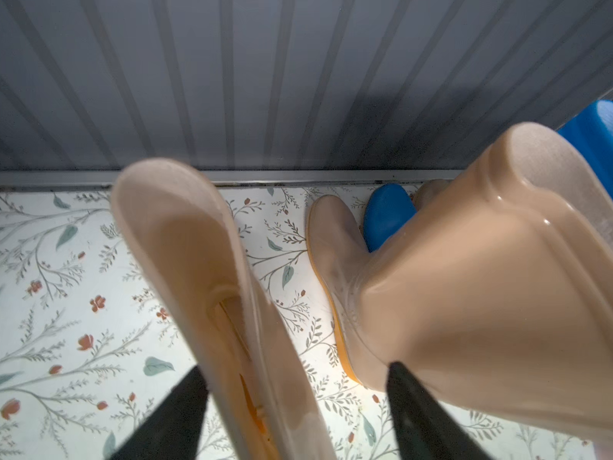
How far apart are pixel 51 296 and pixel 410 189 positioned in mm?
534

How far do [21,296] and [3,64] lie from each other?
22.2 cm

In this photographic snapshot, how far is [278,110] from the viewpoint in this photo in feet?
1.108

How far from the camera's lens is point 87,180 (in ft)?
1.123

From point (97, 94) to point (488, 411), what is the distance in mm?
443

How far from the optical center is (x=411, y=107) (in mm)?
378

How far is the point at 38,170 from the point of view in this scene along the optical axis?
1.139 ft

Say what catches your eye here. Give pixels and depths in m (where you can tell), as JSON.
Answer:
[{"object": "beige boot", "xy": [174, 238]}, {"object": "floral counter", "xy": [27, 318], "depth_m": 0.266}]

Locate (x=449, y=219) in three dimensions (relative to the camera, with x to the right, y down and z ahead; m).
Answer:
(0.085, -0.006, 0.158)

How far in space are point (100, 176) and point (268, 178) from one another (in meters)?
0.238

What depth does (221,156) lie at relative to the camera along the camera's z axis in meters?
0.393

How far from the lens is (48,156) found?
13.02 inches

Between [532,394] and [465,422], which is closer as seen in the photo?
[532,394]

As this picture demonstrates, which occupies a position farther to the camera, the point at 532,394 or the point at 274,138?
the point at 274,138

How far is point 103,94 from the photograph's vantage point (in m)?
0.273

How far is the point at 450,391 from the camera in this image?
19.5cm

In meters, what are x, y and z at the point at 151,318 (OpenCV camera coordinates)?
(-0.184, 0.098, 0.296)

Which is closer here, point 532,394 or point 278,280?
point 532,394
